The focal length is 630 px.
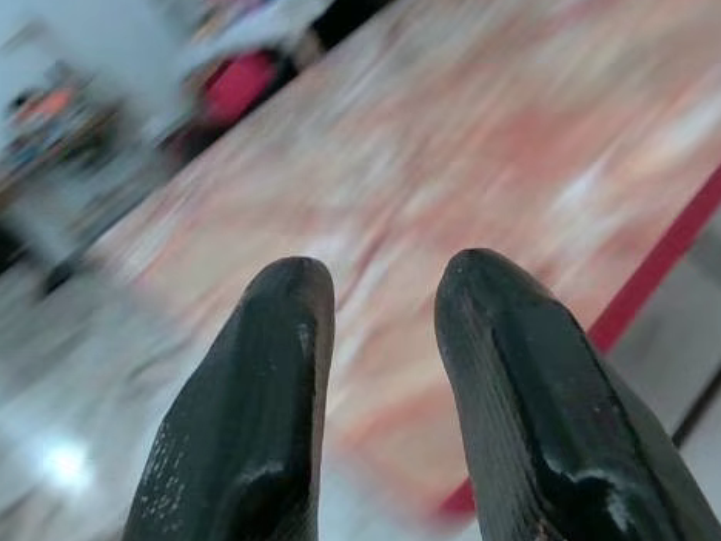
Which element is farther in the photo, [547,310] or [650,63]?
[650,63]

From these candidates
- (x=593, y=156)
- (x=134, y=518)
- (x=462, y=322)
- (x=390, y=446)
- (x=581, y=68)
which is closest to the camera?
(x=134, y=518)

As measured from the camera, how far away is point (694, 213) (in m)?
0.31

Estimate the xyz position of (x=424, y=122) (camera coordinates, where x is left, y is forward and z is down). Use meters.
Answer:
(-0.062, 0.598, -0.142)

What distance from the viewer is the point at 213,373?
0.226ft

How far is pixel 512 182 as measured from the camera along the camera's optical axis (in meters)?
0.41

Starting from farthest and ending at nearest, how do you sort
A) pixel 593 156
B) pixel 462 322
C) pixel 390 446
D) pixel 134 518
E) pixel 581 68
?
pixel 581 68
pixel 593 156
pixel 390 446
pixel 462 322
pixel 134 518

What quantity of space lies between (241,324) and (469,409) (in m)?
0.03

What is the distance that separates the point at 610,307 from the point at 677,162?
4.49 inches

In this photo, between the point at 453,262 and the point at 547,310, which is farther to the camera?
the point at 453,262

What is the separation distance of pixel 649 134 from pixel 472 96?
9.16 inches

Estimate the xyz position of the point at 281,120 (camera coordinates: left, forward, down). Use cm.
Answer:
(12.4, 96.8, -23.4)

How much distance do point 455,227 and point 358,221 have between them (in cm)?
10.6

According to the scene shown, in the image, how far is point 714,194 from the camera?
0.32 m

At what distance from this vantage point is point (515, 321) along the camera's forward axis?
76 millimetres

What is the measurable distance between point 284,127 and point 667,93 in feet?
2.00

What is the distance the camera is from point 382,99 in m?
0.76

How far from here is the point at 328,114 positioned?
837mm

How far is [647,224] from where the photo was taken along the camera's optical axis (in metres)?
0.31

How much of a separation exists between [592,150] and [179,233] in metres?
0.51

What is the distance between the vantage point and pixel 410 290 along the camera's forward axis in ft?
1.22

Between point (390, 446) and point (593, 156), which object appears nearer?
point (390, 446)

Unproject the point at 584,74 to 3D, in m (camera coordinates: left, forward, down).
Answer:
(-0.180, 0.498, -0.157)
